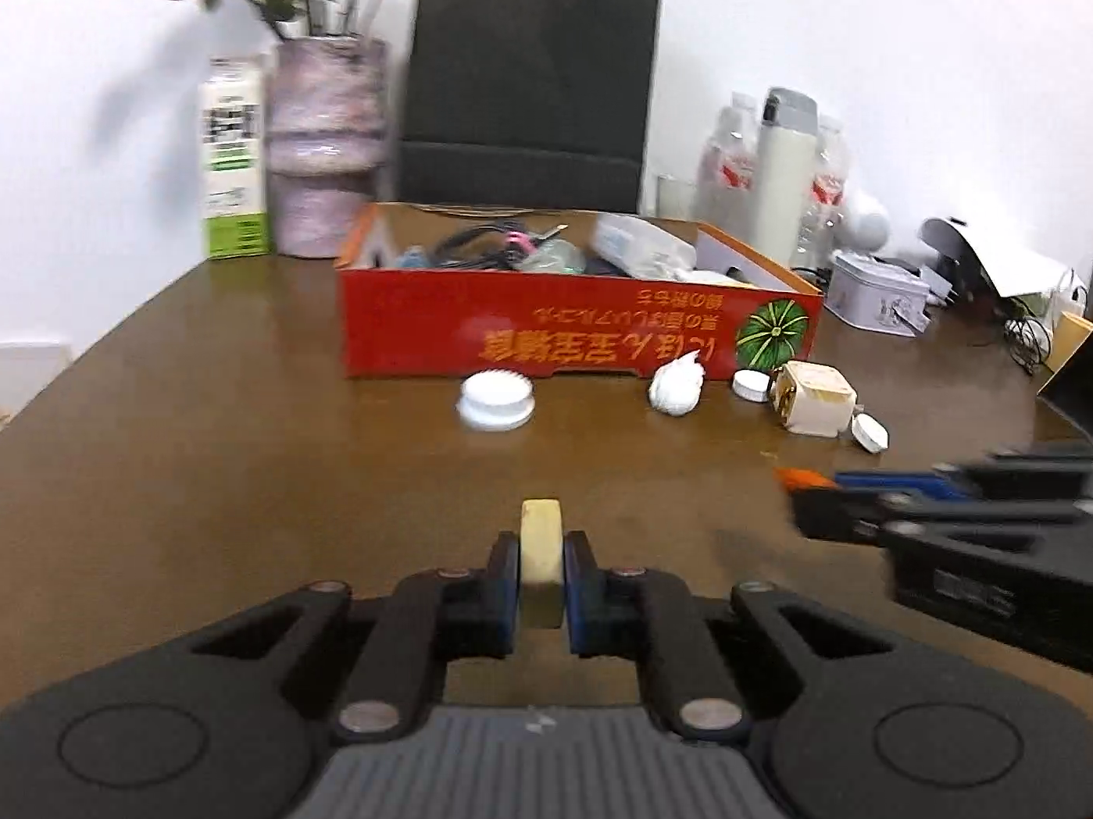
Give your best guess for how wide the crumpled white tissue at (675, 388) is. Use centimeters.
3.0
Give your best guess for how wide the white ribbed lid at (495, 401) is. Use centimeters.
4.2
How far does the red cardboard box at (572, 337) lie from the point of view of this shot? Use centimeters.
35.9
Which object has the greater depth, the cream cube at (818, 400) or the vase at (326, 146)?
vase
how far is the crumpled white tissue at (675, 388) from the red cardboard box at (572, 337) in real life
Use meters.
0.070
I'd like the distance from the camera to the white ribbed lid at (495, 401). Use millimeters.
313
